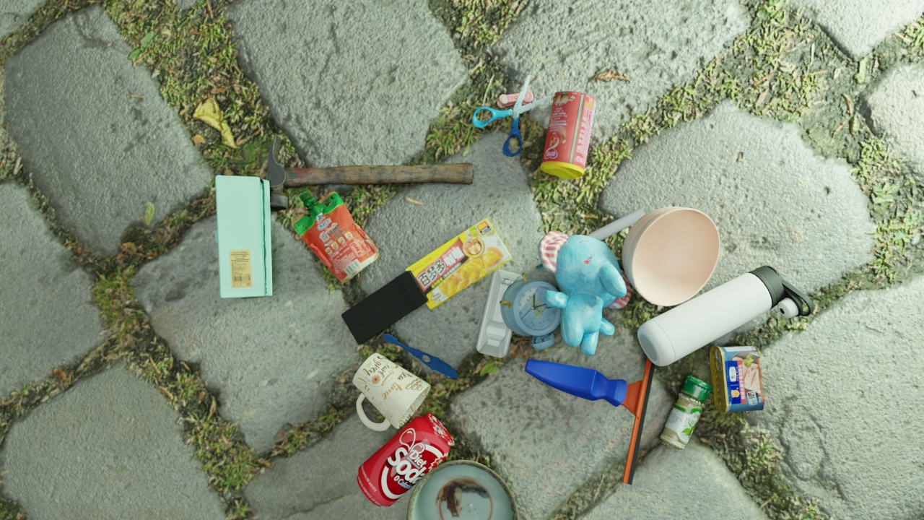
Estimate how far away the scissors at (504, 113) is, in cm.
104.1
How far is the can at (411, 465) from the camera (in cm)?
99.0
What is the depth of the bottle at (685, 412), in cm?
98.8
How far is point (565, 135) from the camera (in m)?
0.988
